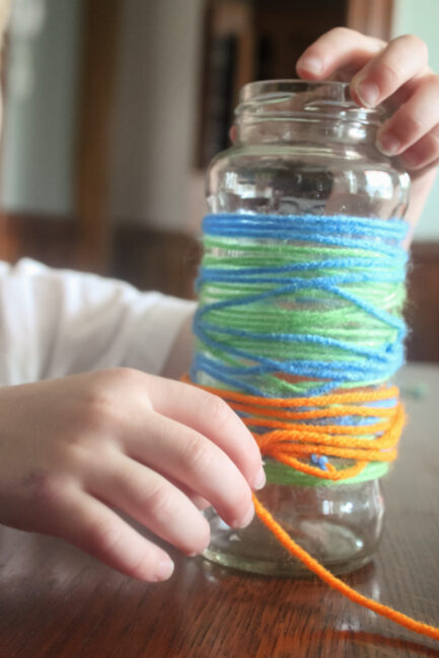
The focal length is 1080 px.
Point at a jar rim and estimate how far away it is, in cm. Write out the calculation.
Location: (310, 97)
Opposite edges: (239, 93), (384, 107)
Apparent size = sqrt((384 - 239)**2 + (107 - 93)**2) = 146 px
True size ~ 5.4 cm
Depth = focal length * true size / apparent size = 1080 * 5.4 / 146 = 39.9 cm
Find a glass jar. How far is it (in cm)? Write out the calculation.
Location: (302, 181)
Opposite edges: (298, 574), (306, 84)
Apparent size = sqrt((306 - 298)**2 + (574 - 84)**2) = 490 px
True size ~ 18.1 cm
Depth = focal length * true size / apparent size = 1080 * 18.1 / 490 = 39.9 cm
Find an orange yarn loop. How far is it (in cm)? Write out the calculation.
Location: (321, 436)
Opposite edges: (184, 380), (398, 436)
Apparent size = sqrt((398 - 184)**2 + (436 - 380)**2) = 221 px
True size ~ 7.6 cm
Depth = focal length * true size / apparent size = 1080 * 7.6 / 221 = 37.1 cm
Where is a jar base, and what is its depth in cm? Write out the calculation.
Location: (276, 557)
Opposite edges: (209, 545), (373, 551)
Apparent size = sqrt((373 - 209)**2 + (551 - 545)**2) = 164 px
True size ~ 5.7 cm
Depth = focal length * true size / apparent size = 1080 * 5.7 / 164 = 37.5 cm
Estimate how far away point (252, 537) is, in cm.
37.7
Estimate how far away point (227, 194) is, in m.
0.419
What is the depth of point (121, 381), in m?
0.339
